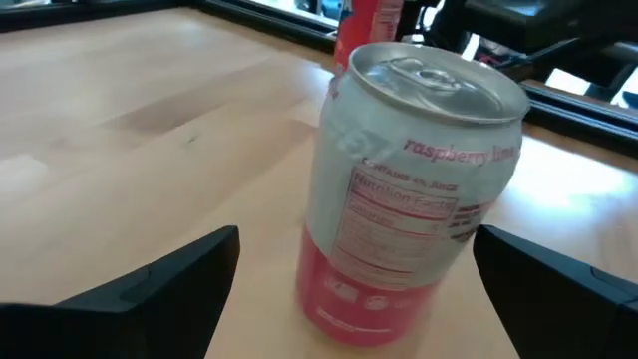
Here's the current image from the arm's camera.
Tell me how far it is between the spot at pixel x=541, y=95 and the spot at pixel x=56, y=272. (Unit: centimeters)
49.3
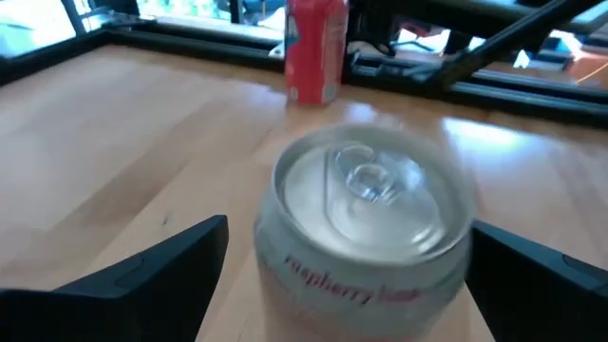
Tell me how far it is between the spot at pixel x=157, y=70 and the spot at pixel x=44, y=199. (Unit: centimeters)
24.2
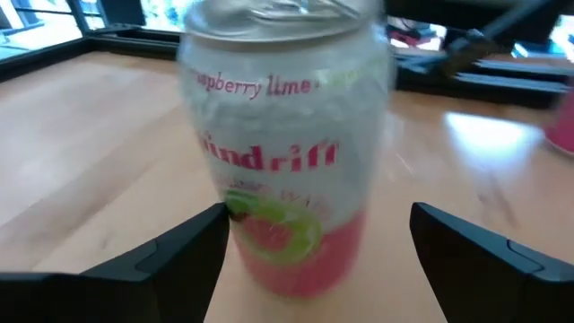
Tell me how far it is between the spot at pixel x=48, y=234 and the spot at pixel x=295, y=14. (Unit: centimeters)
19.0
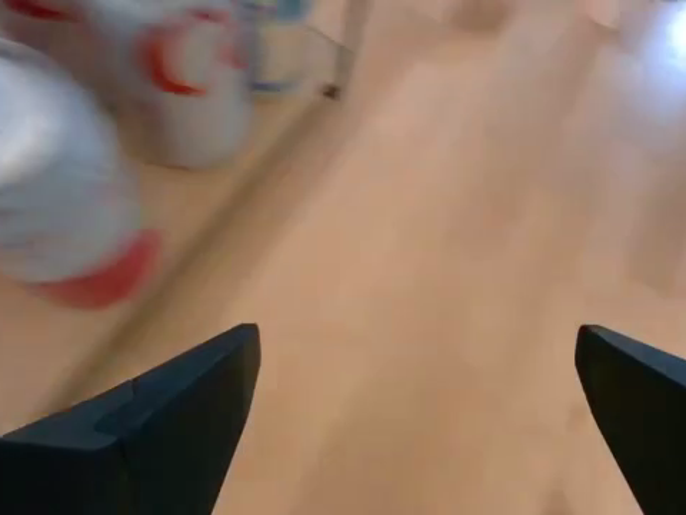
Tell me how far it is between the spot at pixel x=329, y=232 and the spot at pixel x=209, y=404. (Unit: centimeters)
24.6
